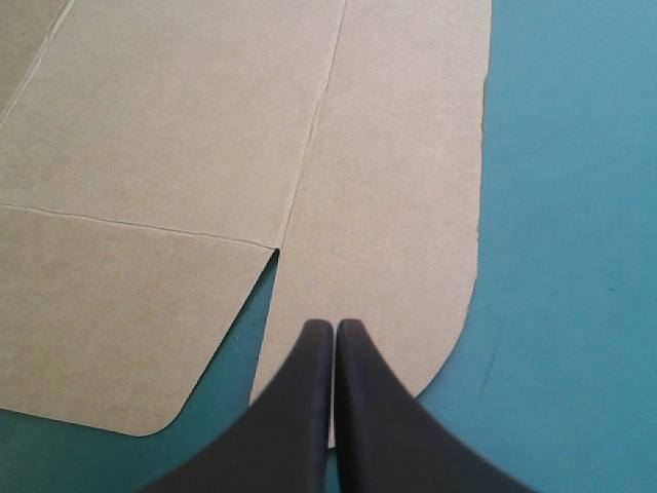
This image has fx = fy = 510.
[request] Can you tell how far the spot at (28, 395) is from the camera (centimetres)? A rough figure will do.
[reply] 22 cm
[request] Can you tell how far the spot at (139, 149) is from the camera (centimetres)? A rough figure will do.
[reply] 28 cm
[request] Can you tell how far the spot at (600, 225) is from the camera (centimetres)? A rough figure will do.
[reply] 25 cm
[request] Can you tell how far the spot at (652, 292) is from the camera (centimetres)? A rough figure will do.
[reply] 23 cm
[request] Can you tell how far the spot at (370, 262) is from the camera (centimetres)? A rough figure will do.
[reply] 25 cm
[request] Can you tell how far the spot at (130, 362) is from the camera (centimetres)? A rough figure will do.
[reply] 23 cm
